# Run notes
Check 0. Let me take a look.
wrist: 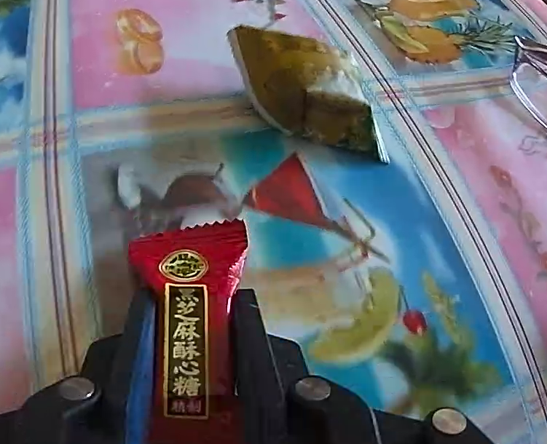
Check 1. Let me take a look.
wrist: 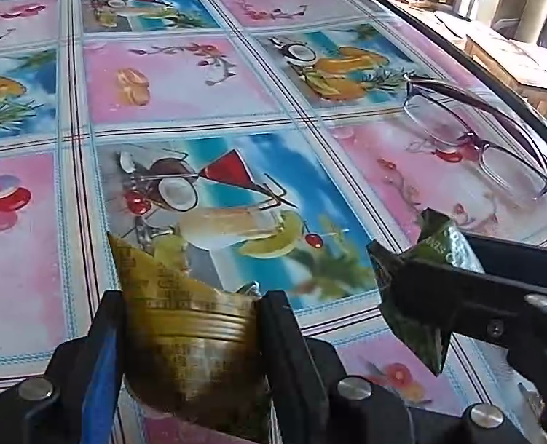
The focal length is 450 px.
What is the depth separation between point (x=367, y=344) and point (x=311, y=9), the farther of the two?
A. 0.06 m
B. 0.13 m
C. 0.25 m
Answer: C
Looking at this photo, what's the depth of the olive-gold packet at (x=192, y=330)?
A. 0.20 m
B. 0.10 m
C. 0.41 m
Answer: B
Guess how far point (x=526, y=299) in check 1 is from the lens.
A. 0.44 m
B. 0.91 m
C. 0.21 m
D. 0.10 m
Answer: D
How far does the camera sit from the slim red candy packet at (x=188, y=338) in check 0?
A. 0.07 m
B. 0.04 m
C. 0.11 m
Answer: C
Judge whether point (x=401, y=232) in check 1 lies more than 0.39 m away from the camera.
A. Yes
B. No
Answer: B
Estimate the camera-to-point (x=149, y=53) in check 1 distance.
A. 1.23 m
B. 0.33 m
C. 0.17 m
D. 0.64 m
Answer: B
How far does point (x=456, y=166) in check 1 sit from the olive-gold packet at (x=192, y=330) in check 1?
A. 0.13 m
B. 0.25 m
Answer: B
